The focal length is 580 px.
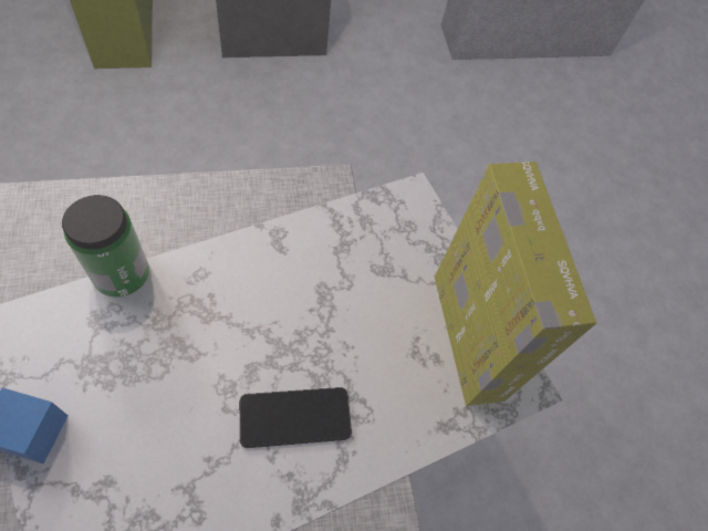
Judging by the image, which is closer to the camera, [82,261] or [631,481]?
[82,261]

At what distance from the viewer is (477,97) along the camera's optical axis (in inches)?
89.05

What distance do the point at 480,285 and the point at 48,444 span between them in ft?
1.825

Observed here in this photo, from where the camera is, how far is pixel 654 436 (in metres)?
1.676

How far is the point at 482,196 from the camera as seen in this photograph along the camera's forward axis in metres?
0.680

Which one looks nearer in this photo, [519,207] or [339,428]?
[519,207]

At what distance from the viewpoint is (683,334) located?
184.9cm

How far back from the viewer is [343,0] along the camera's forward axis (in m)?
2.456

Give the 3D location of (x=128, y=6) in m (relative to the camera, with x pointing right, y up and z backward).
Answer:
(-0.741, 0.854, -1.921)

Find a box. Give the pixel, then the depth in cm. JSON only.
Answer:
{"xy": [509, 285], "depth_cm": 62.8}

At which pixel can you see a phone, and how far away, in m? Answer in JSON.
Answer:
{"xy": [294, 417], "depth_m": 0.758}

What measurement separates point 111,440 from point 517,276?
53.0 cm

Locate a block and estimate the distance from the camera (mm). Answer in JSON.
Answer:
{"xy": [29, 425], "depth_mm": 669}

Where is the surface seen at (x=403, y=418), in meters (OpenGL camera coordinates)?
(0.066, -0.205, -0.781)

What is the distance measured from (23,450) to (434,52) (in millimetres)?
2129

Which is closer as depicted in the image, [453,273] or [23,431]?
[23,431]

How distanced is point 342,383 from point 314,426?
0.235ft

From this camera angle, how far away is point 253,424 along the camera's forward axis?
749 mm

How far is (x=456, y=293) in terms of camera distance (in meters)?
0.798

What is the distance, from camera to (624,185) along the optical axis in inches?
83.69

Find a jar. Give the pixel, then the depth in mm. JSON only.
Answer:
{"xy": [105, 245], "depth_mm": 708}
